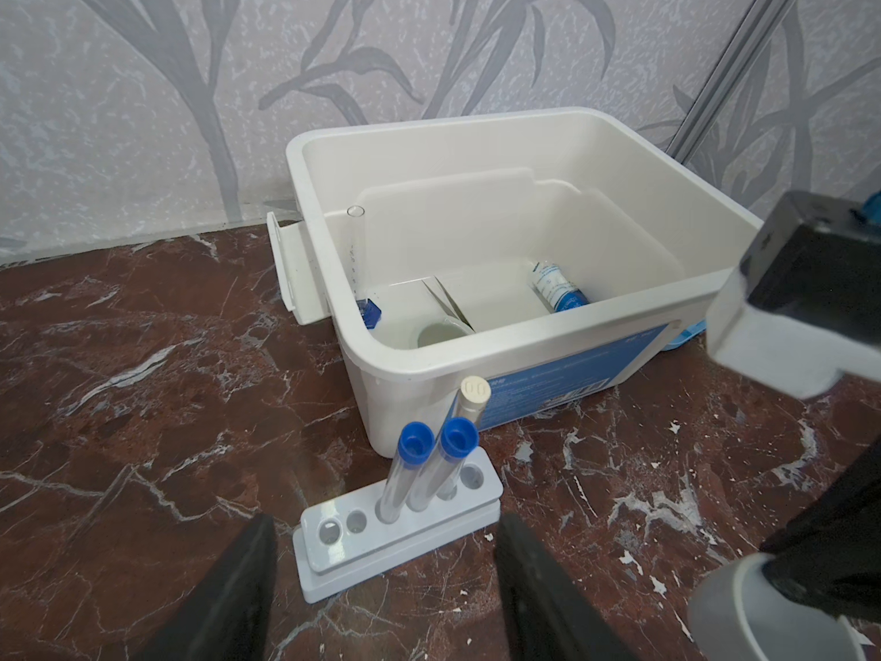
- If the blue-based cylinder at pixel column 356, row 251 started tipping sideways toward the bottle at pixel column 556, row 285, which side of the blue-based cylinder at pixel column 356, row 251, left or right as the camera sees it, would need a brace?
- Right.
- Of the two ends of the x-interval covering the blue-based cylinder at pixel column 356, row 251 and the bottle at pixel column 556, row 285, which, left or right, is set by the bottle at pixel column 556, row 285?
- Right.
